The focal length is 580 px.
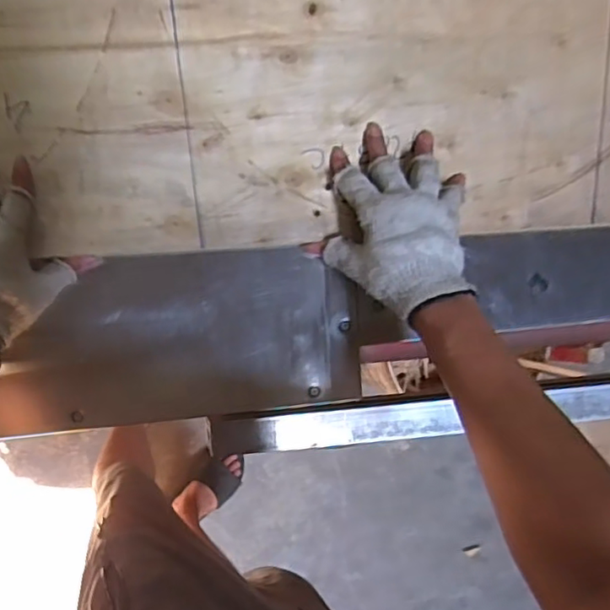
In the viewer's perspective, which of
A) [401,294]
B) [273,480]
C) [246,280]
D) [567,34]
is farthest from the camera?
[273,480]

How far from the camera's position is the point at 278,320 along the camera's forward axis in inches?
23.49

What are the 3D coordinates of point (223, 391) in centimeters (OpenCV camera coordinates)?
(-8.7, 8.9, 58.7)

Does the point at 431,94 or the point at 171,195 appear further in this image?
the point at 431,94

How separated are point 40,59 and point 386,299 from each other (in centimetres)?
37.8

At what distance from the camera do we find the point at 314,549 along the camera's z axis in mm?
1327

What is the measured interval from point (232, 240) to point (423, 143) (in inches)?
7.75

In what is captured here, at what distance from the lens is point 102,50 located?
0.548m

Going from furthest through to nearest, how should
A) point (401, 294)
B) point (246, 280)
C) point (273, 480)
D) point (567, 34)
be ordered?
1. point (273, 480)
2. point (567, 34)
3. point (246, 280)
4. point (401, 294)

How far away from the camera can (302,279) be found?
602mm

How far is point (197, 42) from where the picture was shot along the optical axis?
0.571 m

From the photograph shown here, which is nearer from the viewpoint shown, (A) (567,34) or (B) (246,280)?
(B) (246,280)

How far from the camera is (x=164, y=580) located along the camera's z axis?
55.5 centimetres

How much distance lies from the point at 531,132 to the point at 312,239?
0.227 meters

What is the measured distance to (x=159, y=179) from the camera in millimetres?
556

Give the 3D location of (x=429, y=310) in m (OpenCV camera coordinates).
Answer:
(0.094, 0.009, 0.516)

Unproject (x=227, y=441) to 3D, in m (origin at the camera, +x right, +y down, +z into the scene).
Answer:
(-0.085, 0.145, 0.598)

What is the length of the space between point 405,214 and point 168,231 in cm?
21.1

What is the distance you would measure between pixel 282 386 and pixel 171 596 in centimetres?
24.1

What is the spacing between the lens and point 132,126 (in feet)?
1.814

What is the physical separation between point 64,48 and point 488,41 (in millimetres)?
391

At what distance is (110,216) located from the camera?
542 millimetres

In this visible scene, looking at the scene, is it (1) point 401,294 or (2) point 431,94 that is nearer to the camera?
(1) point 401,294
